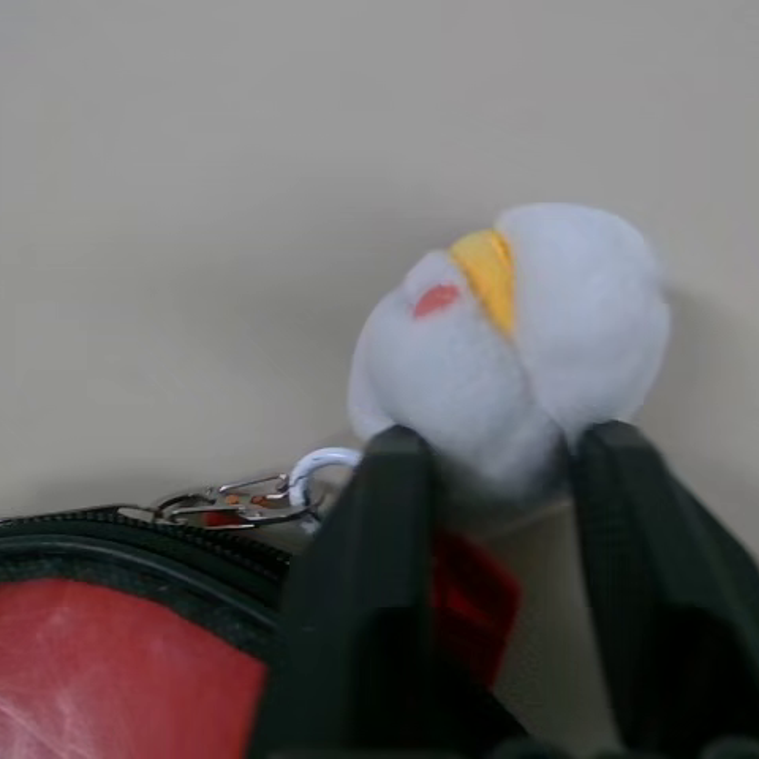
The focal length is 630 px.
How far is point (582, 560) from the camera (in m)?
0.085
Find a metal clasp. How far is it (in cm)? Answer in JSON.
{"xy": [237, 502], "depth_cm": 11.6}
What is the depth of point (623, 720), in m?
0.073
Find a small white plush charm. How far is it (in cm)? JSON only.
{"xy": [511, 340], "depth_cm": 8.9}
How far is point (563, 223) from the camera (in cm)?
9.2
